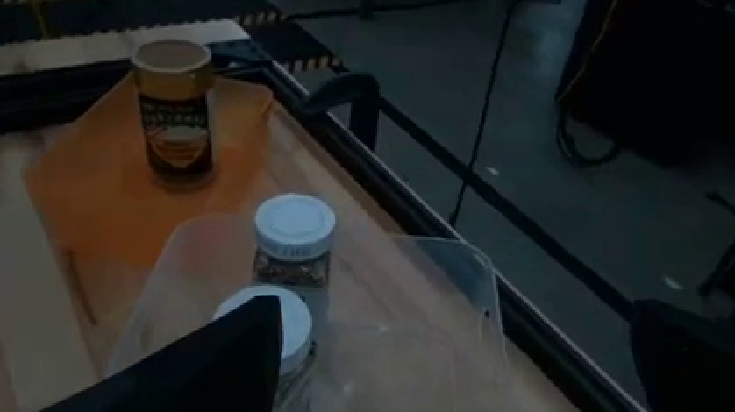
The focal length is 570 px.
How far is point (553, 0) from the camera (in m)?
3.592
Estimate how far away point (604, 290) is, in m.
1.697
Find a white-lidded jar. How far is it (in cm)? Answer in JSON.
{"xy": [295, 218], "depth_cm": 31.8}
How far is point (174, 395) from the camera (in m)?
0.069
